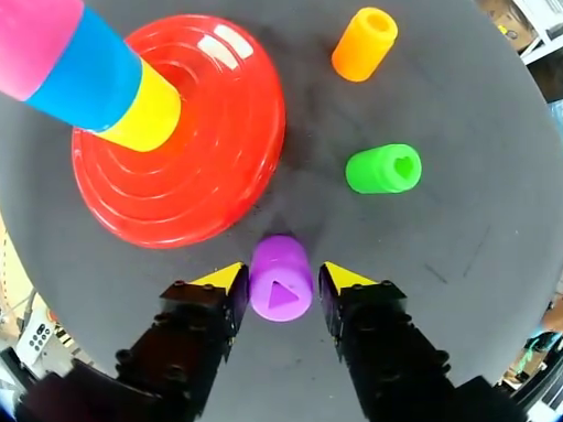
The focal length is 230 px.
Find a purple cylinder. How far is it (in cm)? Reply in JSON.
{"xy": [280, 272], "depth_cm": 9.9}
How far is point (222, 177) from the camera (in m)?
0.125
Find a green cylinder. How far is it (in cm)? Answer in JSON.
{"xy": [388, 168], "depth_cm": 10.3}
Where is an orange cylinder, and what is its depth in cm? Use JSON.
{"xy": [368, 38], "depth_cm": 10.8}
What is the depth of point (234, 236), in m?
0.149
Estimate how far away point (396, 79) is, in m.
0.159
